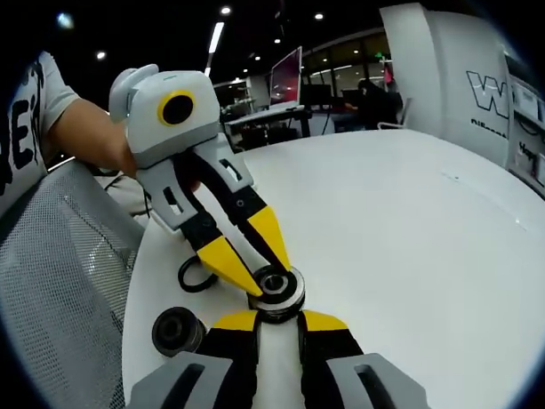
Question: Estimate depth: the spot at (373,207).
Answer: Close to 21.5 cm.

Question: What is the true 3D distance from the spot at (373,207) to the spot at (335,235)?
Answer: Somewhere around 7.7 cm.

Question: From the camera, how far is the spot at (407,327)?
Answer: 8.4 cm, roughly.

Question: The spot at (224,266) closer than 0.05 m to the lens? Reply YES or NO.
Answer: NO.

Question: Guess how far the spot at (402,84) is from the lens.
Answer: About 146.0 cm from the camera.

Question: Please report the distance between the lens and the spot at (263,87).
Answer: Looks like 439.8 cm.

